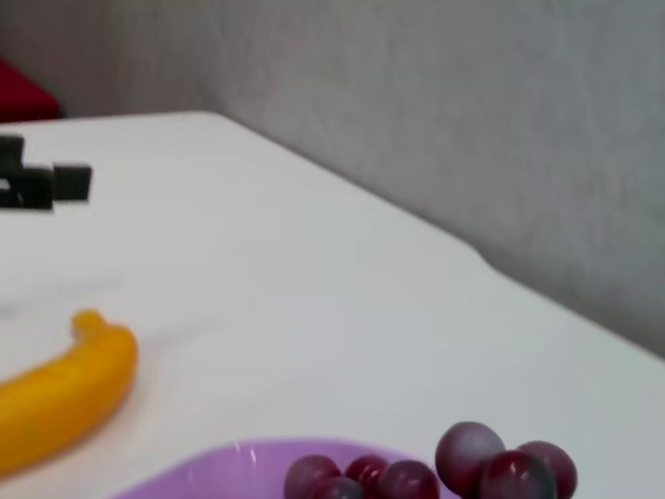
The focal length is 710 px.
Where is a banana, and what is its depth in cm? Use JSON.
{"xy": [33, 413], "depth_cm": 33.0}
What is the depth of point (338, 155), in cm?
78.6
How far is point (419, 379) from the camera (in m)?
0.470
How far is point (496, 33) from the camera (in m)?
0.631
